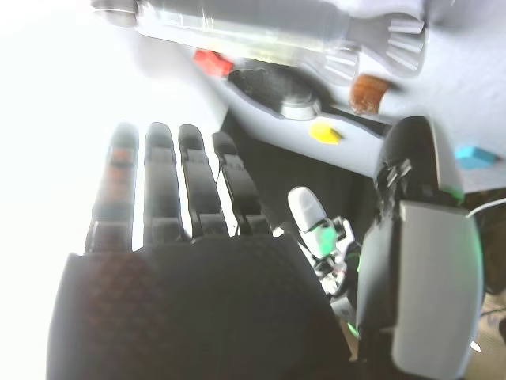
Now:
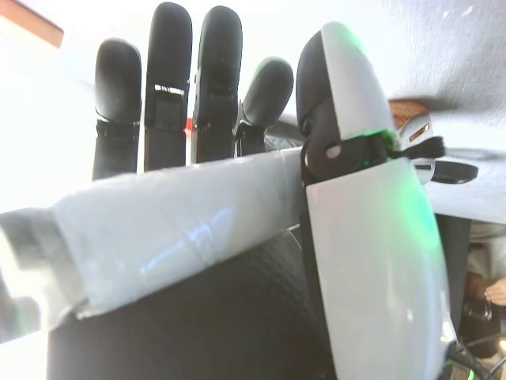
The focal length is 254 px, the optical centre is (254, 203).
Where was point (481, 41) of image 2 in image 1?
[425, 62]
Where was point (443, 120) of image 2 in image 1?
[394, 100]
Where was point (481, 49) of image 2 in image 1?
[424, 66]
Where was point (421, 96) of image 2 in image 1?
[388, 82]
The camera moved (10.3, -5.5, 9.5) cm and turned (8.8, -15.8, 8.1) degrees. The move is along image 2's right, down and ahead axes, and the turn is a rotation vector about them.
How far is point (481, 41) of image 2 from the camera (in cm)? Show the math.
In image 1: (425, 62)
Lens distortion: too large to triangulate
Estimated depth ≈ 10.6 cm
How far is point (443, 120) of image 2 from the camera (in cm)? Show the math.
In image 1: (394, 100)
Lens distortion: too large to triangulate
Estimated depth ≈ 18.1 cm
